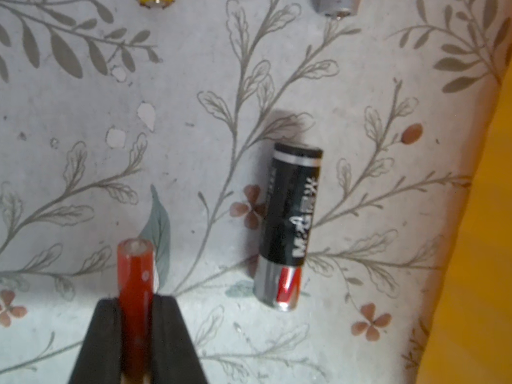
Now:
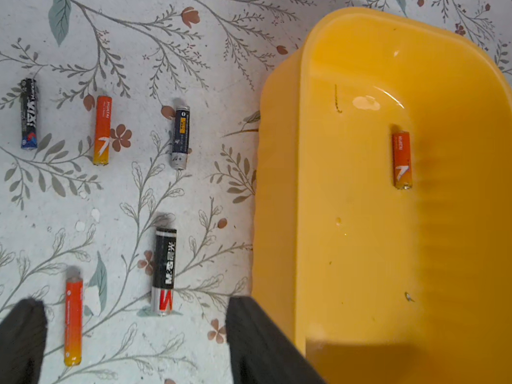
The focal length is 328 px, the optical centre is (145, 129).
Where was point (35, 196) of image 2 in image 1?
[20, 76]
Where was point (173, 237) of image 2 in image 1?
[315, 167]
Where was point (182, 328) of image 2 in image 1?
[307, 316]
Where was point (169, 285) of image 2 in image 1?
[298, 259]
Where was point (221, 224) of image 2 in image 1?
[410, 135]
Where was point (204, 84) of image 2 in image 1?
out of view
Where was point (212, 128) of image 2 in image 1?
out of view
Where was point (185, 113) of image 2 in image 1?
out of view
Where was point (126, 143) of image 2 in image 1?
out of view
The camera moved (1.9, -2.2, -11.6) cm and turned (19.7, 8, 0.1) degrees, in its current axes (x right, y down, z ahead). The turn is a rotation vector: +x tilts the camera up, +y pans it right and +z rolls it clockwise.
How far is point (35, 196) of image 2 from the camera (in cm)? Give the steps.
Same point in image 1: (20, 76)
Lens distortion: small
Without the rotation = (20, 76) rotated by (-19.7, -8, -0.1) degrees = (-37, 191)
Parallax in x = -37 − 35 = -72 px
Pixels from centre = -37 − 145 = -182 px
Depth = (focal length × move right − pixels from centre × move ahead) / parallax = (328 × 1.9 − (-182) × (-11.6)) / (-72) = (623.2 − 2111.2) / (-72) = -1488 / (-72) = 20.7 cm
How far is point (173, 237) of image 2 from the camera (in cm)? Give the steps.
Same point in image 1: (315, 167)
Lens distortion: small, but non-square pixels can throw off triangulation
Depth ≈ 20.8 cm
